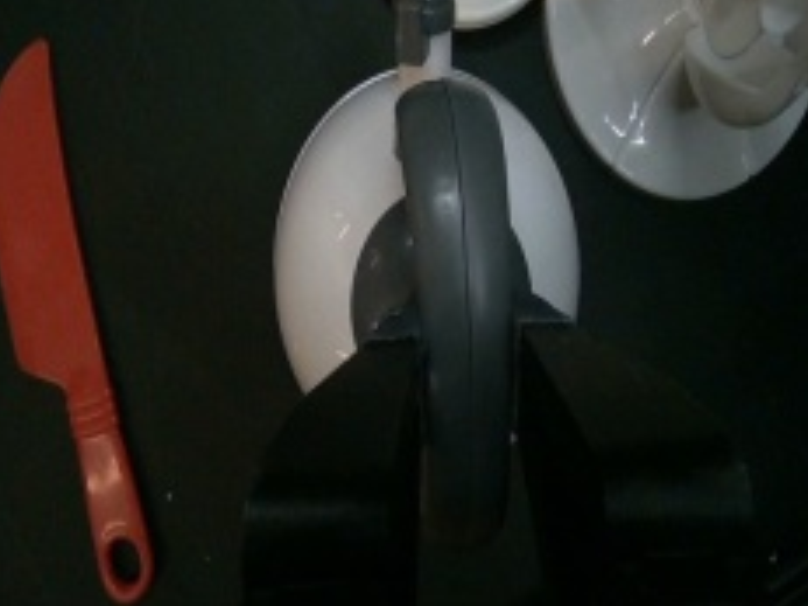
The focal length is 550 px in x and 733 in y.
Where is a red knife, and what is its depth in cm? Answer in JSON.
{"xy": [43, 281], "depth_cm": 23.3}
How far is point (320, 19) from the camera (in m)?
0.23
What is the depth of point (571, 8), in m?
0.22
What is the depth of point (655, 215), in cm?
23.3
